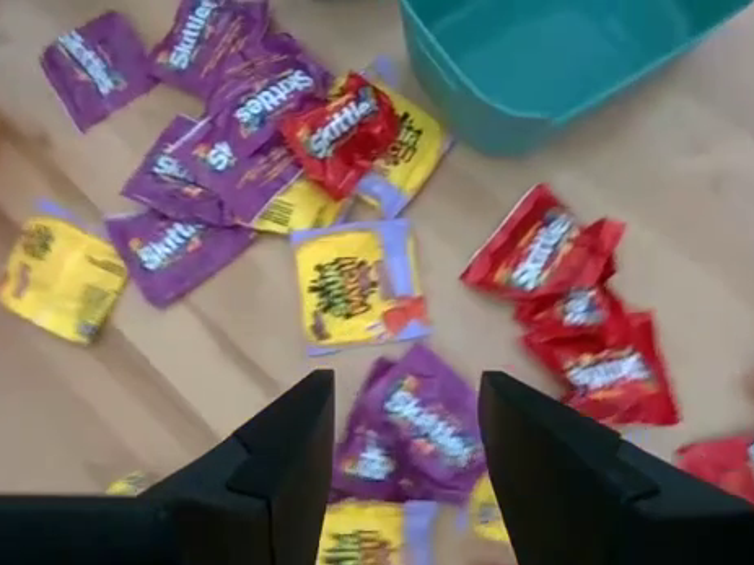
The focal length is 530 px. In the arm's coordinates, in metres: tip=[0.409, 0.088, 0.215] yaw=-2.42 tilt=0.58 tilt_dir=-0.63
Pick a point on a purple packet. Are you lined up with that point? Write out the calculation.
Purple packet: pixel (427, 414)
Spot straight below the gripper: (424, 398)
Gap right in the picture ≈ 0.002 m
Gap up in the picture ≈ -0.008 m
Picture right, in the arm's axes = (cos(yaw), sin(yaw)) = (cos(-2.42), sin(-2.42)) = (-0.751, -0.661)
Picture up, in the arm's axes = (-sin(yaw), cos(yaw)) = (0.661, -0.751)
Move = gap right * picture right + gap up * picture up = 0.002 * (-0.751, -0.661) + (-0.008) * (0.661, -0.751) = (-0.007, 0.005) m
New position = tip + move = (0.409, 0.088) + (-0.007, 0.005) = (0.402, 0.093) m
Distance to move = sqrt((-0.007)^2 + 0.005^2) = 0.009 m
Lined up (within 0.02 m)? 0.009 < 0.02, so yes
